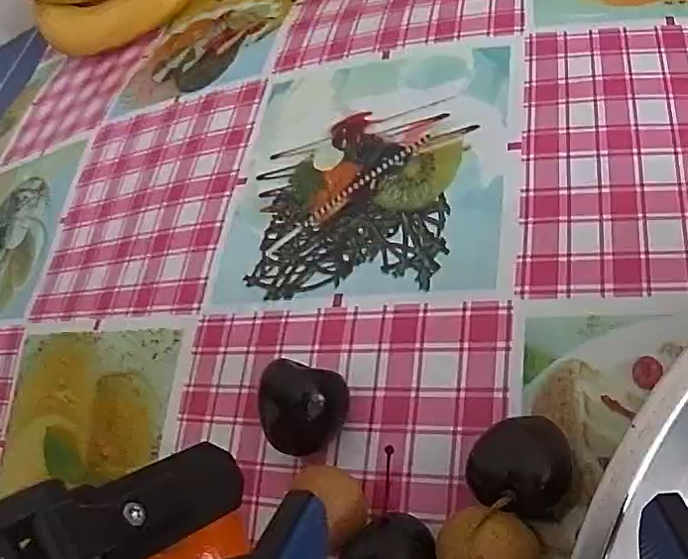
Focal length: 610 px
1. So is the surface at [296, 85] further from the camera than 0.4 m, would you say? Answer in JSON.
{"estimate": false}
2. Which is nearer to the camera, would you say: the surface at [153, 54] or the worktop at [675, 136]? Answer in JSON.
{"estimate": "worktop at [675, 136]"}
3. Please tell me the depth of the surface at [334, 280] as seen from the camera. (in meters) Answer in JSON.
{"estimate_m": 0.219}
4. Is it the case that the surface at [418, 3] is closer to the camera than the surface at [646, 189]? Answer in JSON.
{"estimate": false}
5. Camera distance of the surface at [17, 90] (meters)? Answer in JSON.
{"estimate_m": 0.474}
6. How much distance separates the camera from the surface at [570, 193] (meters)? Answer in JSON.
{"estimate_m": 0.196}
